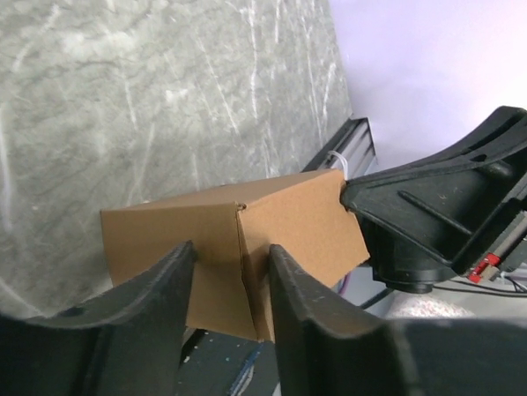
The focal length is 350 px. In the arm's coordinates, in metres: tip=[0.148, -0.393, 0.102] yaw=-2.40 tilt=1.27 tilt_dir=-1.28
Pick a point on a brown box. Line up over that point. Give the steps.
Brown box: pixel (232, 222)
Going straight down, the gripper lands at: (230, 250)
Offset right in the image ≈ -0.008 m
Offset up in the image ≈ 0.010 m
Image right, in the arm's axes = (cos(yaw), sin(yaw)) = (cos(-2.40), sin(-2.40)) = (-0.737, -0.675)
Image up, in the arm's axes = (-sin(yaw), cos(yaw)) = (0.675, -0.737)
Move = offset right · image right + offset up · image up = -0.008 · (-0.737, -0.675) + 0.010 · (0.675, -0.737) = (0.013, -0.002) m
New position = tip + move = (0.148, -0.393) + (0.013, -0.002) = (0.161, -0.395) m
Length of the move = √(0.013² + (-0.002)²) = 0.013 m
Lined up to begin with (within 0.02 m)? 0.013 < 0.02, so yes
